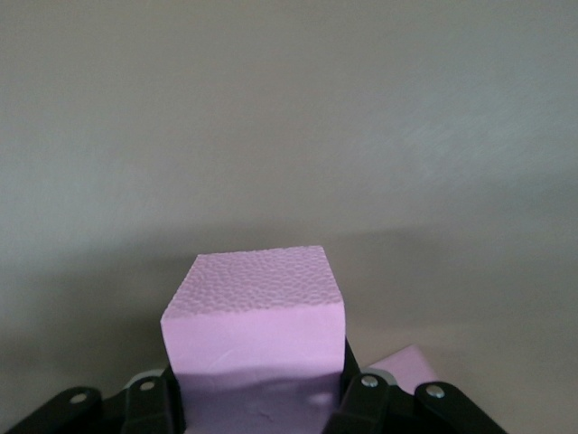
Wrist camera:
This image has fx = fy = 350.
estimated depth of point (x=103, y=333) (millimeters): 294
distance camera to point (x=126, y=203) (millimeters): 282
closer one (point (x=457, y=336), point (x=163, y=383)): point (x=163, y=383)
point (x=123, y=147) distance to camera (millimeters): 278
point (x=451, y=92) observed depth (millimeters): 261
